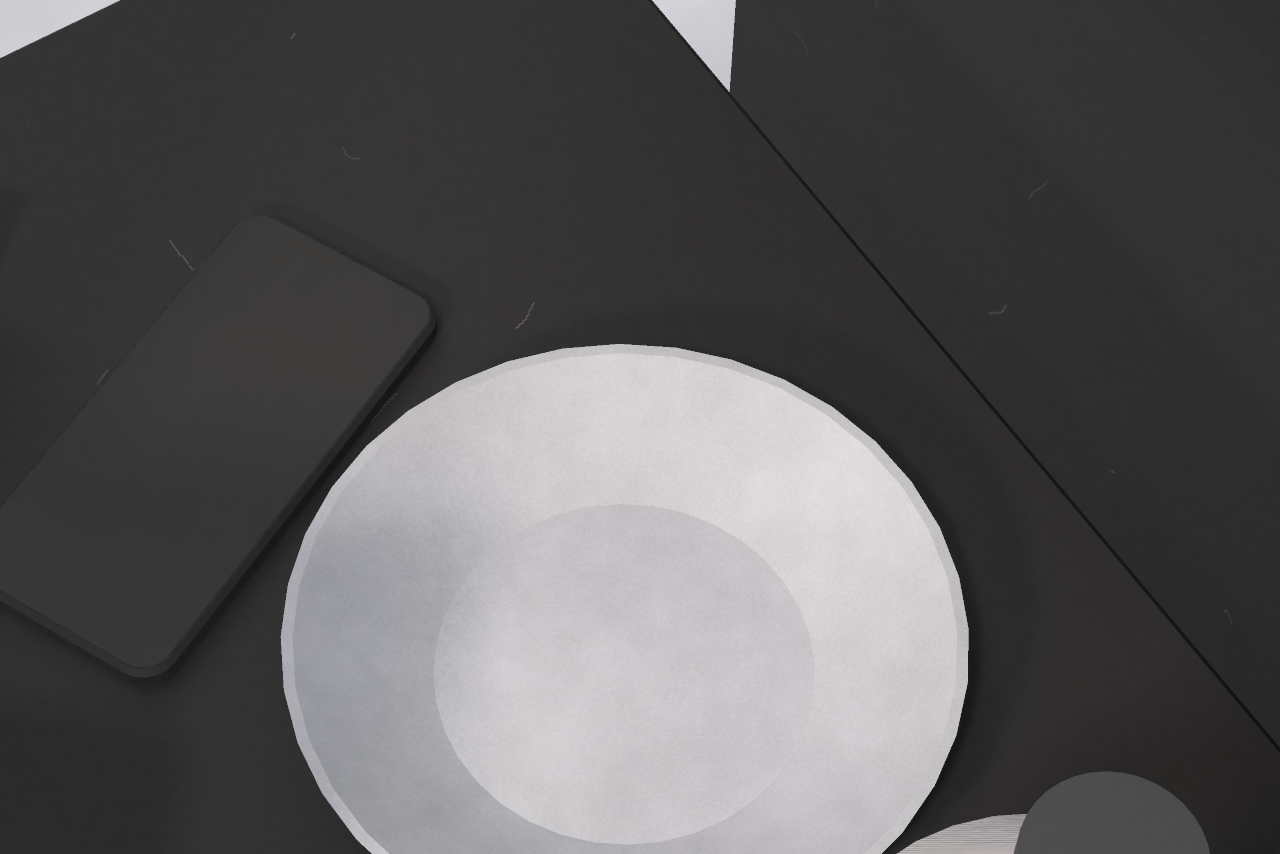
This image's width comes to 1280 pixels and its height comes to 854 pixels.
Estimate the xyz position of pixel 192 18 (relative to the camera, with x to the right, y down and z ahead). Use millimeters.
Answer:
(-134, -122, 979)

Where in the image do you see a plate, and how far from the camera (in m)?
[624,619], 0.872 m

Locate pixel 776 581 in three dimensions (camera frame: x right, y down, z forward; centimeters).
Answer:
(3.7, 4.1, 87.8)

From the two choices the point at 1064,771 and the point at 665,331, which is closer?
the point at 1064,771

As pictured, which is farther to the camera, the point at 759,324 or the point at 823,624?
the point at 759,324

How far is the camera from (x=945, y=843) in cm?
57.4

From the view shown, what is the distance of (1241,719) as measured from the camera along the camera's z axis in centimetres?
86.4

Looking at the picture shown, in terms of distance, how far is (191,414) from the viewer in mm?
897

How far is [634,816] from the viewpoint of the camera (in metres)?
0.842

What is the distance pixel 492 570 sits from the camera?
879 mm

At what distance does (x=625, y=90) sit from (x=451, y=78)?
0.169 feet

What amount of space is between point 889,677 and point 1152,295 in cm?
23.4

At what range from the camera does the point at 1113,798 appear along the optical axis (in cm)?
50.9

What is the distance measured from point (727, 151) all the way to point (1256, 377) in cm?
18.2

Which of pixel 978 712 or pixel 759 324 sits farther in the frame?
pixel 759 324

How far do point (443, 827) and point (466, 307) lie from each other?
0.167 meters

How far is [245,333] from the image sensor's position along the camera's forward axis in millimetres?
912

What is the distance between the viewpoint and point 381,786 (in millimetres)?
831
